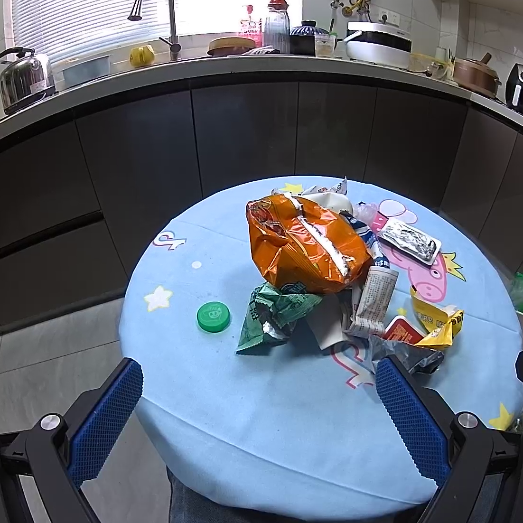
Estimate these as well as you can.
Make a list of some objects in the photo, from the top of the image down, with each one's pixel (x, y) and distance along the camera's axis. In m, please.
1. orange plastic snack bag: [293, 239]; 0.310 m
2. silver blister pack: [410, 240]; 0.401 m
3. green foil wrapper: [272, 313]; 0.257 m
4. green bottle cap: [214, 316]; 0.314 m
5. yellow snack wrapper: [442, 324]; 0.268 m

